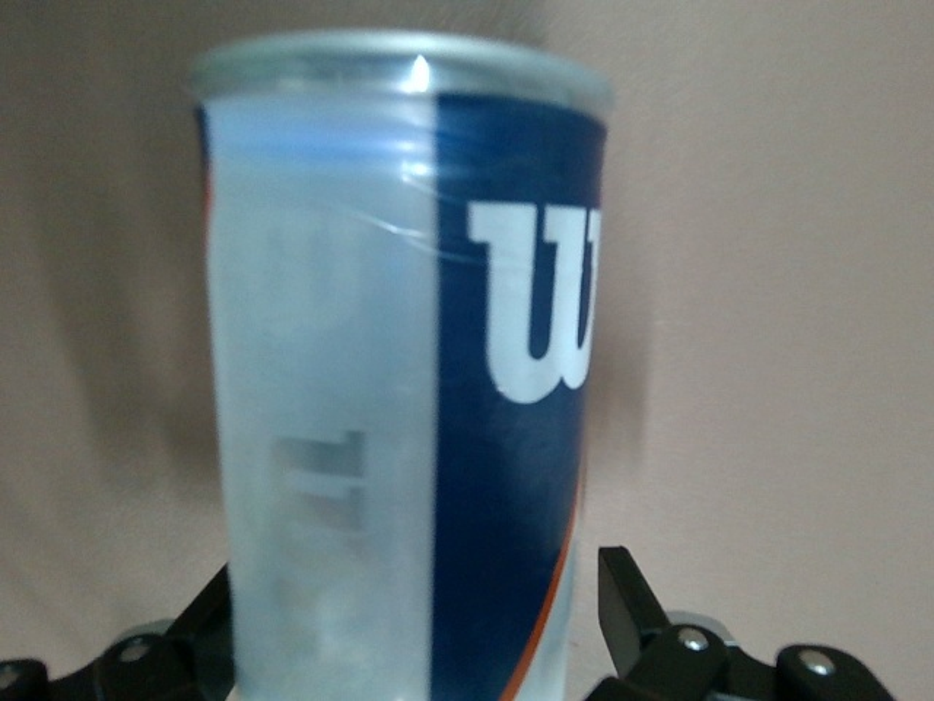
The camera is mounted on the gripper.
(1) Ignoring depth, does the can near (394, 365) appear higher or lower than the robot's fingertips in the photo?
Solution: Higher.
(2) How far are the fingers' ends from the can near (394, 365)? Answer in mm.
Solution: Around 87mm.
